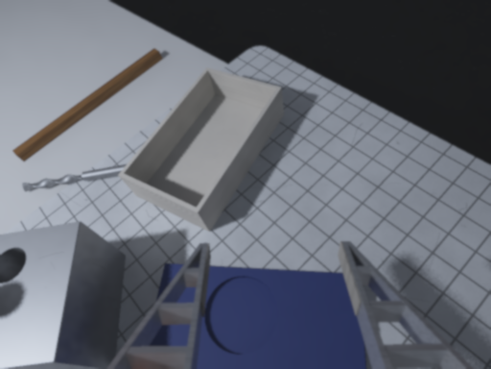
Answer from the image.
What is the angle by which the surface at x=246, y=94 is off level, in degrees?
About 90°
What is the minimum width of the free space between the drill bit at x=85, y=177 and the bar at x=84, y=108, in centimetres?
About 3 centimetres
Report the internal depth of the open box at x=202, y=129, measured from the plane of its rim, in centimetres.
About 3 centimetres
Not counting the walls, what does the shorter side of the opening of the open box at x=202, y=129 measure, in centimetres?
About 7 centimetres
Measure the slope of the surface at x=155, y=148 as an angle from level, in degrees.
About 90°
